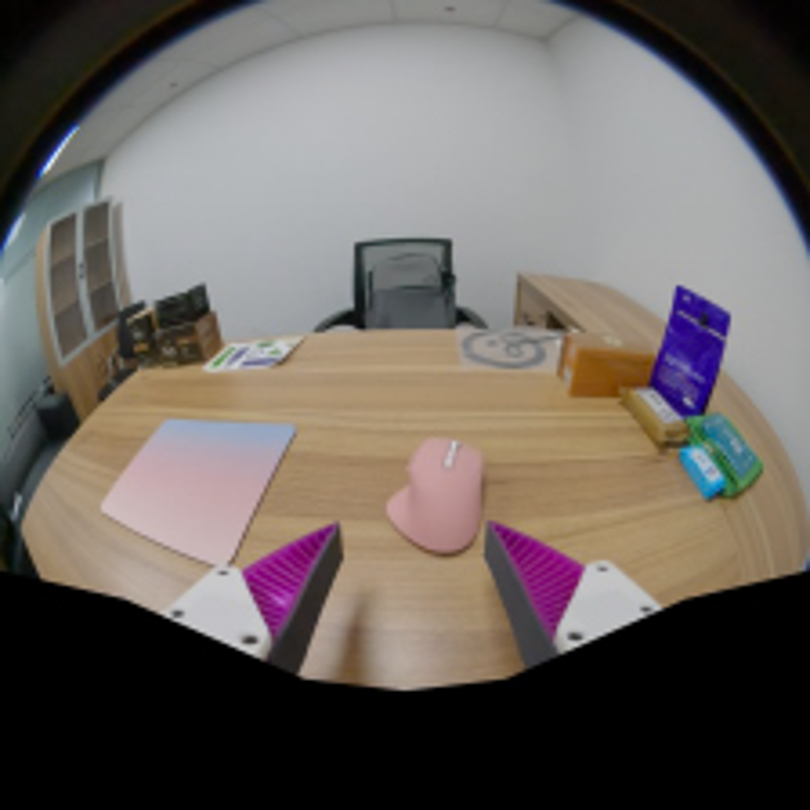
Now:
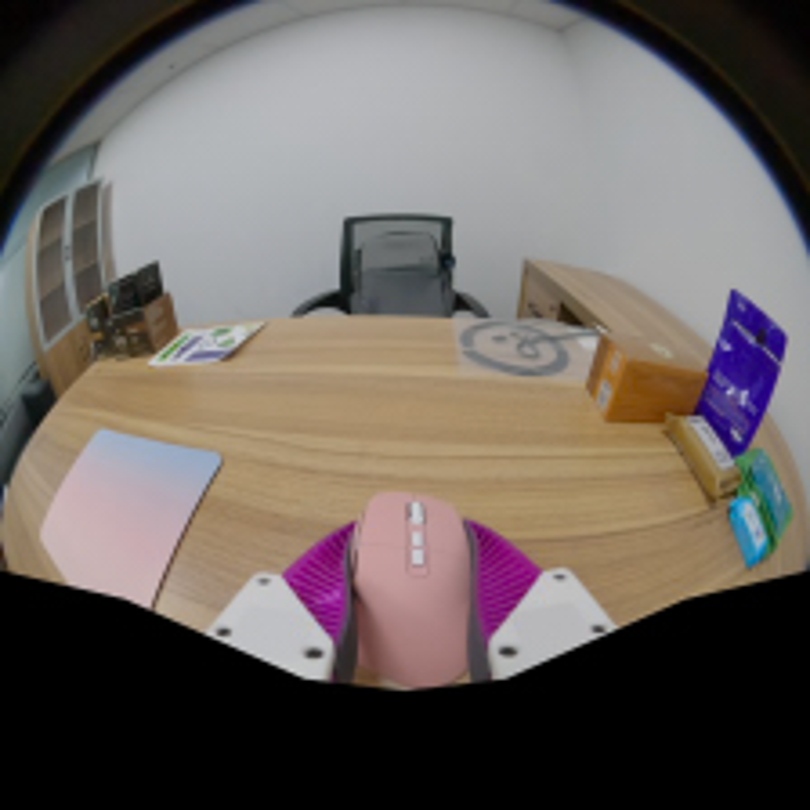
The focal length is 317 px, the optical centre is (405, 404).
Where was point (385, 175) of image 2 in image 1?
[388, 200]
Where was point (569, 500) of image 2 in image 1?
[538, 441]
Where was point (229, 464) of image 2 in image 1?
[302, 431]
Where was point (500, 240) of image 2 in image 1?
[496, 256]
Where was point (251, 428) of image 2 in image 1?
[314, 408]
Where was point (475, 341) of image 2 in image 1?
[473, 346]
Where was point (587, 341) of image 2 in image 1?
[559, 341]
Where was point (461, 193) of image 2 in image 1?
[458, 214]
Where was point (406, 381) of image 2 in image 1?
[423, 375]
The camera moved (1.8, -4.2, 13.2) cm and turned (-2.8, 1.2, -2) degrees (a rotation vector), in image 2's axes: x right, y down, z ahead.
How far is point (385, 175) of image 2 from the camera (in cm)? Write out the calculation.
Same point in image 1: (388, 200)
Lens distortion: too large to triangulate
Depth by eye ≈ 122.3 cm
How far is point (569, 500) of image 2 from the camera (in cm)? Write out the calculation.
Same point in image 1: (538, 441)
Lens distortion: too large to triangulate
Depth by eye ≈ 21.1 cm
